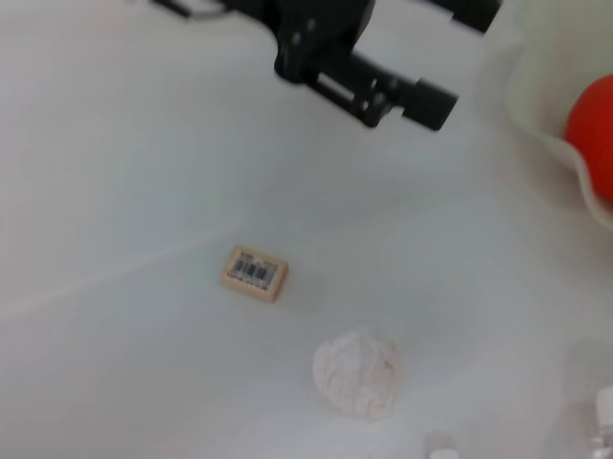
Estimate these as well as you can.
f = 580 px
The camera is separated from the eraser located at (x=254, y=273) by 311 millimetres.
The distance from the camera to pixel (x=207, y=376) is 299 millimetres.
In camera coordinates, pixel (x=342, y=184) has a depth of 347 millimetres.
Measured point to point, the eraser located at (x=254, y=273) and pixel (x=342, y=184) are 79 millimetres apart.
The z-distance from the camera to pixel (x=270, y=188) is 348 millimetres.
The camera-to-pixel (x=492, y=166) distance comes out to 350 millimetres.
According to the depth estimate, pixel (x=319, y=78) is 222 millimetres from the camera.
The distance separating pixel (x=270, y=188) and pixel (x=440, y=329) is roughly 127 millimetres.
